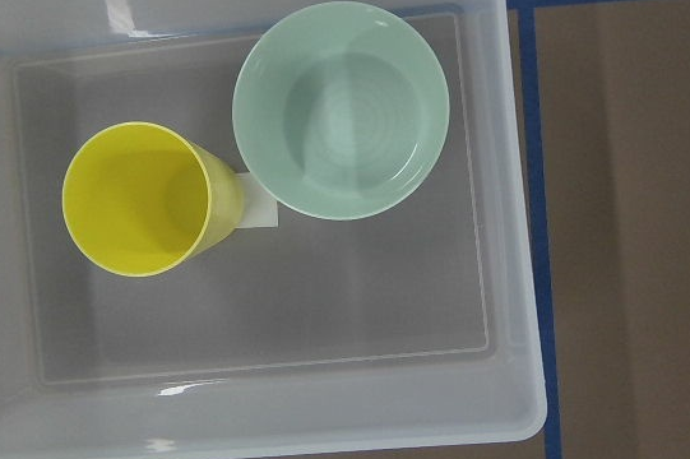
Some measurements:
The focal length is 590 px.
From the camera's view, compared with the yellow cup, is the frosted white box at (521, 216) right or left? Right.
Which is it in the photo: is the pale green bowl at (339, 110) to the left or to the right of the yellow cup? Right.
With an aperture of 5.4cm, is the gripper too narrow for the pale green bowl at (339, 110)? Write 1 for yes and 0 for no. 1
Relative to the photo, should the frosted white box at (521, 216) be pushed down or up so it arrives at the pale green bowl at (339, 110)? Up.
